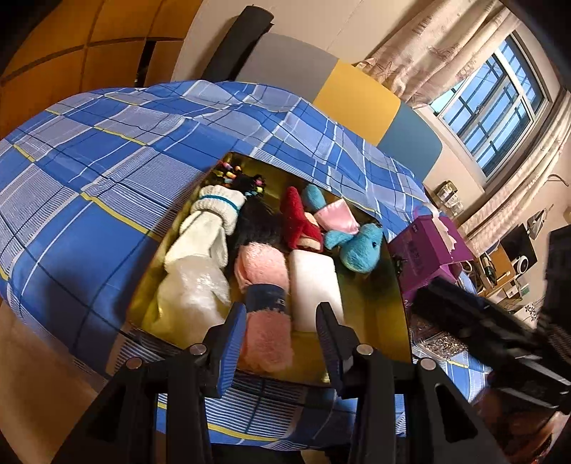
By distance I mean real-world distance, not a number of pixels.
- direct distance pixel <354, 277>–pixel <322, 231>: 8.8 cm
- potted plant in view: N
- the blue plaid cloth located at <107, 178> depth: 22.5 cm
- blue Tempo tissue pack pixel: not in the image
